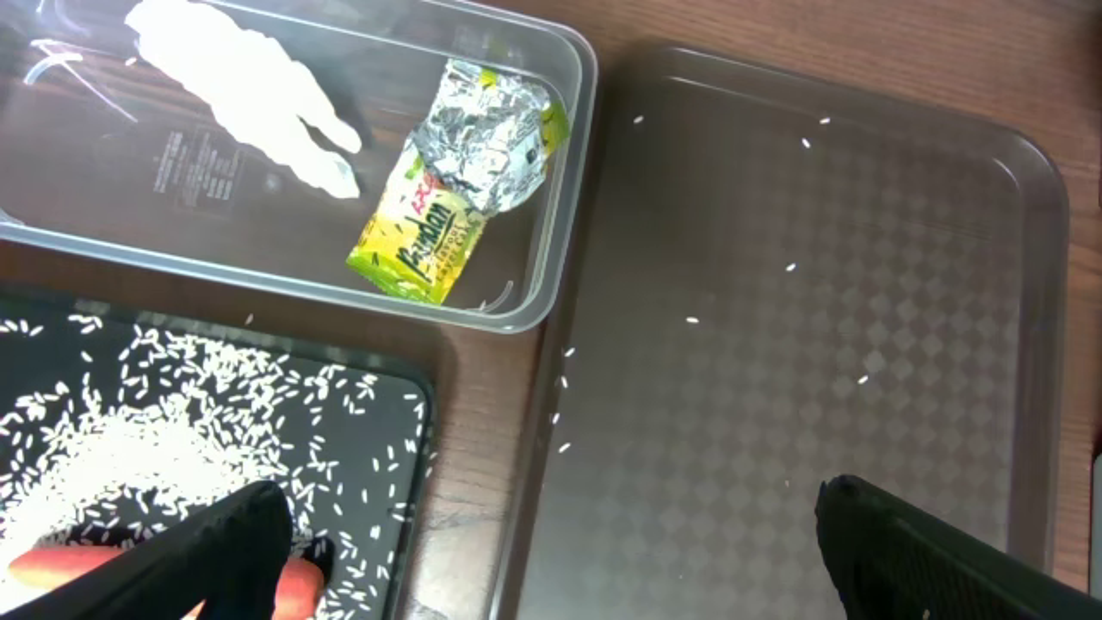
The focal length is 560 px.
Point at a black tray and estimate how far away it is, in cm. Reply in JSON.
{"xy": [804, 336], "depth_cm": 32.2}
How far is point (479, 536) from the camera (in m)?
0.29
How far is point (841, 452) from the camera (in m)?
0.31
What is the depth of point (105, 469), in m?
0.28
